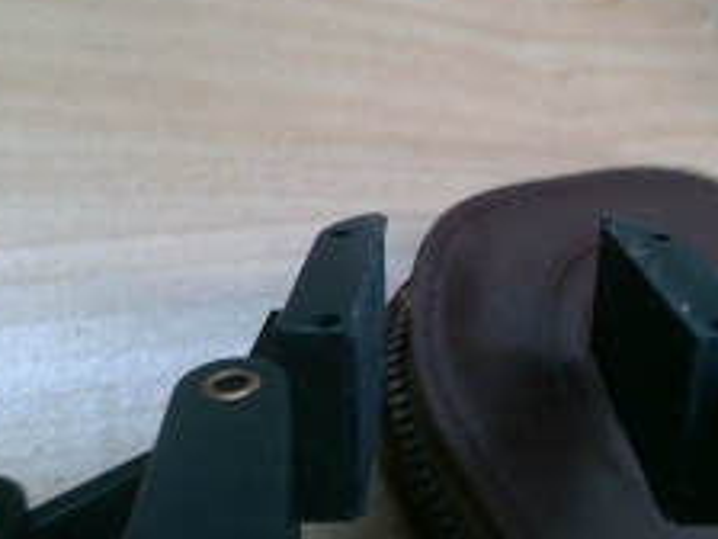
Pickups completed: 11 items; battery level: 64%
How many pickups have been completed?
11 items

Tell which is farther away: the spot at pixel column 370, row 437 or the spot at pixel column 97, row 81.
The spot at pixel column 97, row 81, by depth.

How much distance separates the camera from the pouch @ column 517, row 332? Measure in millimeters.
It's about 111 mm away.

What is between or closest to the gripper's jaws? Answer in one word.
Pouch

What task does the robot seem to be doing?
It seems to be lining up its gripper to pick up a zippered case.

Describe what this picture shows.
A dark gripper with two open jaws is positioned over a dark brown zippered pouch on a light wood-grain surface.

